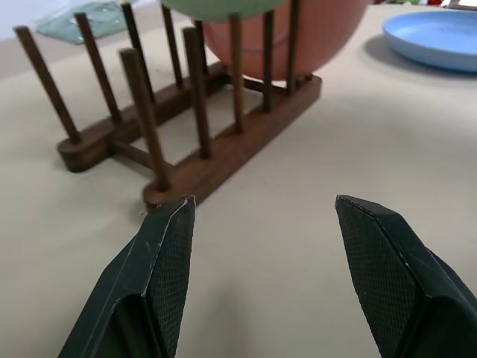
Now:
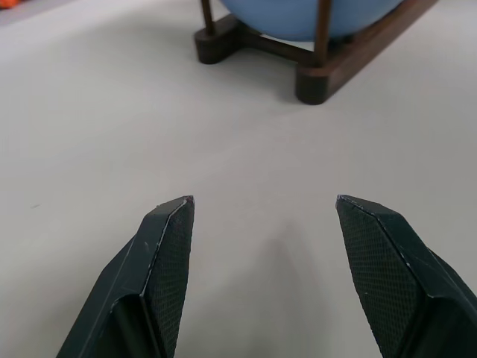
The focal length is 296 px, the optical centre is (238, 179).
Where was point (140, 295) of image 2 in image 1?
on the gripper
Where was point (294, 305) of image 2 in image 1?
out of view
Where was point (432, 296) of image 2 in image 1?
on the gripper
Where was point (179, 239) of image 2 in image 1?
on the gripper
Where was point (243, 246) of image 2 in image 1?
out of view
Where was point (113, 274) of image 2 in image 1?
on the gripper
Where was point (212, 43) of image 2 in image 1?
[80, 155]
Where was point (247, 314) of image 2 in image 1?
out of view
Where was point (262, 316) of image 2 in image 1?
out of view
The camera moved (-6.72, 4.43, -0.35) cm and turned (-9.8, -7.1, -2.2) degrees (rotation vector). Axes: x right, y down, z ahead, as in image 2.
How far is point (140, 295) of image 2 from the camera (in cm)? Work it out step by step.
In image 1: it moves with the camera, so can't triangulate
Depth by eye ≈ 5.8 cm
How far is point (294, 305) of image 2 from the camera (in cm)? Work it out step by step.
In image 1: out of view, so can't triangulate
Depth by eye ≈ 10.6 cm
